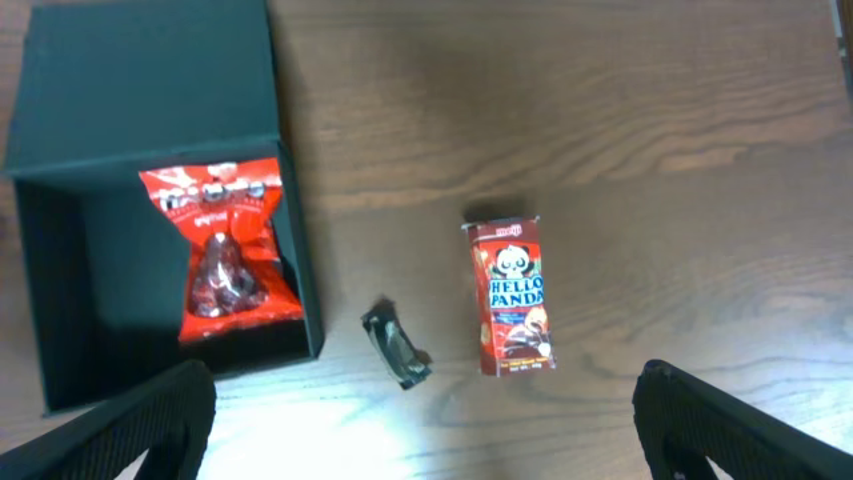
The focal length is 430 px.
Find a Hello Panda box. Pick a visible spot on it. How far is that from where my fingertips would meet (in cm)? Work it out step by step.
Where the fingertips would meet: pixel (421, 396), depth ~ 9.5 cm
Hello Panda box: pixel (516, 348), depth ~ 39.6 cm
Ahead = object depth - fingertip depth = 39.6 - 9.5 = 30.1 cm
Right of the fingertips ~ 8.6 cm
Down from the fingertips ~ 6.7 cm
Distance = sqrt(ahead**2 + right**2 + down**2) = sqrt(30.1**2 + 8.6**2 + 6.7**2) = 32.0 cm
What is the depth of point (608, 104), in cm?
47.8
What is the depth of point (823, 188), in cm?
51.2
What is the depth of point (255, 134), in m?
0.342
